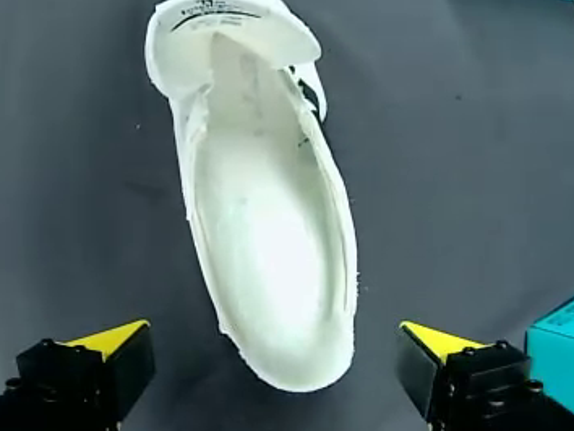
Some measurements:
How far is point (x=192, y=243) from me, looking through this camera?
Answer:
24.0 cm
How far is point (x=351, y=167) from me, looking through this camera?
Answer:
25.6 cm
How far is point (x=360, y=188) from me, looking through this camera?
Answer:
25.5 cm
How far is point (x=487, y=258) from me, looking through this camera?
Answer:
26.2 cm
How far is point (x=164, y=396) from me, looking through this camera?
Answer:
22.9 cm
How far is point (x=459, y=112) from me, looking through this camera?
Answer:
27.0 cm
